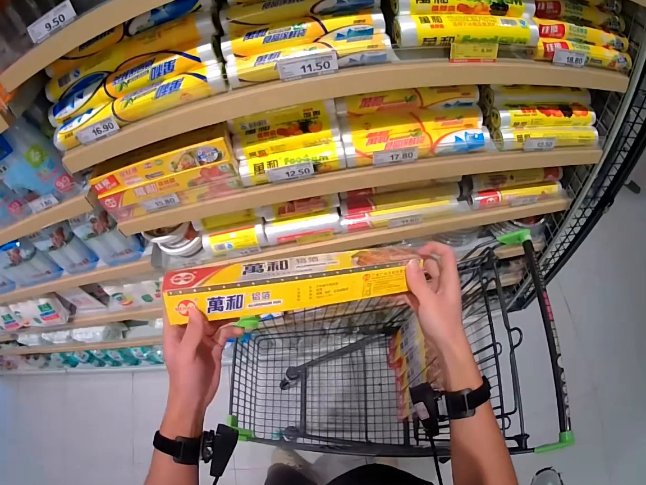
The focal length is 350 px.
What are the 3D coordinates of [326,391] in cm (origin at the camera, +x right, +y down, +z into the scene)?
(1.5, 49.1, 107.2)

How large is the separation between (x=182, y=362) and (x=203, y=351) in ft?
0.19

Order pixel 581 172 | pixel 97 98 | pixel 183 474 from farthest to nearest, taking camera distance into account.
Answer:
pixel 581 172 > pixel 97 98 > pixel 183 474

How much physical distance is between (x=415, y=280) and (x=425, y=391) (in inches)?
5.73

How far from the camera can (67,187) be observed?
1.957 ft

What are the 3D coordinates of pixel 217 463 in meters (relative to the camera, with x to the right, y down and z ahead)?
(-0.134, 0.282, 0.366)

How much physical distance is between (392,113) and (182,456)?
0.68 meters

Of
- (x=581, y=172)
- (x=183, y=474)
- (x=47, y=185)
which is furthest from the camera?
(x=581, y=172)

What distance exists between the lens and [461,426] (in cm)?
36.1

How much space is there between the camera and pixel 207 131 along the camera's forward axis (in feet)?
2.03

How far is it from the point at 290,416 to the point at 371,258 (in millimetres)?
829

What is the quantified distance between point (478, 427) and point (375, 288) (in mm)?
223

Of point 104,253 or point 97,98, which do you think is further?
point 104,253

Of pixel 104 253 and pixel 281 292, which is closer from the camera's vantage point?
pixel 281 292

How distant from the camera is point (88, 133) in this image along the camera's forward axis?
503 millimetres

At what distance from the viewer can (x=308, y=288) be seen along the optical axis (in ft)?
1.31

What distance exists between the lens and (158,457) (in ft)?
1.07

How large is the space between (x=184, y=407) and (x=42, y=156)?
567 mm

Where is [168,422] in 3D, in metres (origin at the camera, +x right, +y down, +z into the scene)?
(-0.182, 0.211, 0.342)

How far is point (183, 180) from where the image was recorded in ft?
2.12

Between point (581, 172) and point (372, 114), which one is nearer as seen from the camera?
point (372, 114)

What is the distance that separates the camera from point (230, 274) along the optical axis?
0.38m

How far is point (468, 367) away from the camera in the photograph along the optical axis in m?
0.38
